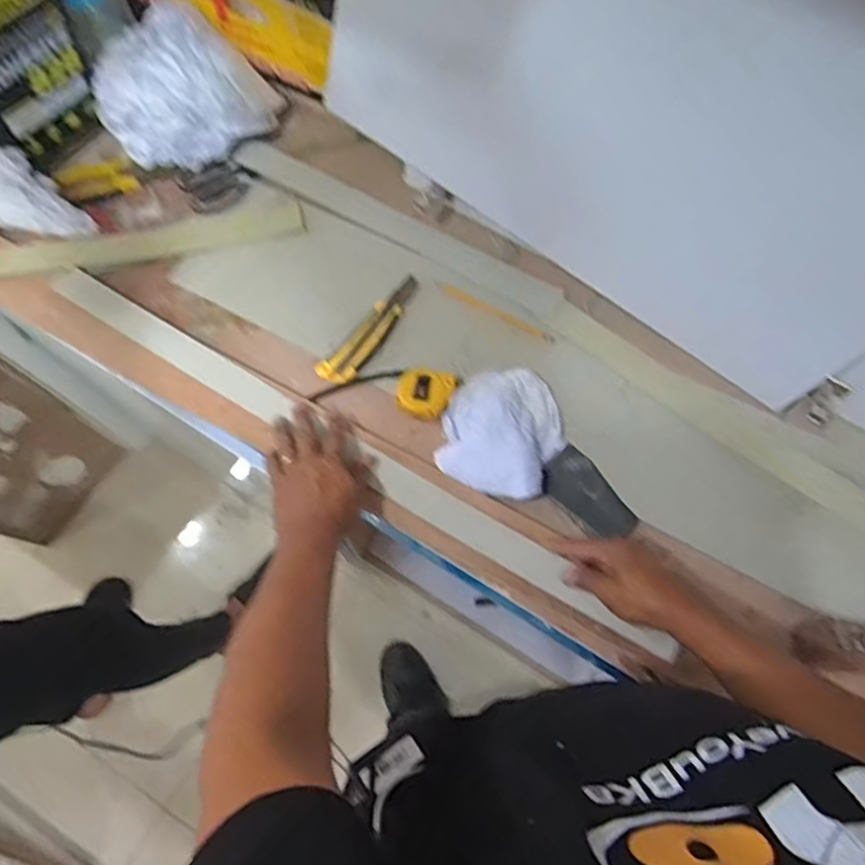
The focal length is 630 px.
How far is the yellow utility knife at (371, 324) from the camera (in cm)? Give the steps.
Edge pixels: (418, 282), (323, 379)
True size across the line of sight ≈ 17.3 cm
Size in the image = √((418 - 323)² + (379 - 282)²) = 136 px
Depth = focal length · true size / size in the image = 630 · 17.3 / 136 = 80.1 cm
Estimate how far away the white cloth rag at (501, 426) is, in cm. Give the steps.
Edge pixels: (438, 447), (566, 447)
True size across the line of sight ≈ 15.3 cm
Size in the image = 566 - 438 = 128 px
Depth = focal length · true size / size in the image = 630 · 15.3 / 128 = 75.3 cm
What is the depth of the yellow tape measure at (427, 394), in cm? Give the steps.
Edge pixels: (396, 387), (458, 387)
True size across the line of sight ≈ 7.5 cm
Size in the image = 458 - 396 = 62 px
Depth = focal length · true size / size in the image = 630 · 7.5 / 62 = 76.2 cm
